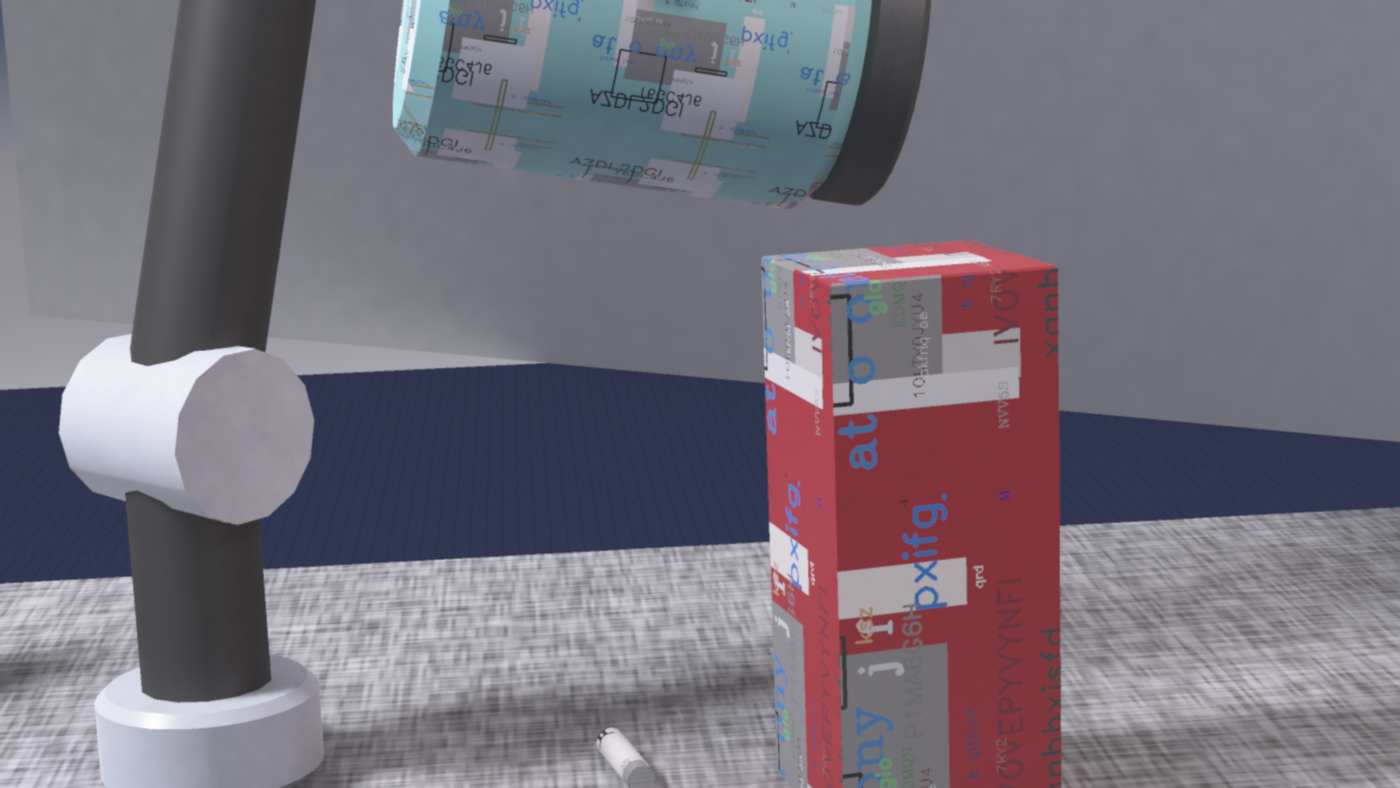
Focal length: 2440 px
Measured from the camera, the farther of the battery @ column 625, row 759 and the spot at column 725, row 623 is the spot at column 725, row 623.
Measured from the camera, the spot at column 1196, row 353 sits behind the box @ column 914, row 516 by 382.1 cm.
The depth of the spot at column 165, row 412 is 82.6 cm.
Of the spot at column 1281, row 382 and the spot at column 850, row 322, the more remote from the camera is the spot at column 1281, row 382.
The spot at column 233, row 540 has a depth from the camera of 85.8 cm.
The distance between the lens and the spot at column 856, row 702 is 79.6 cm.
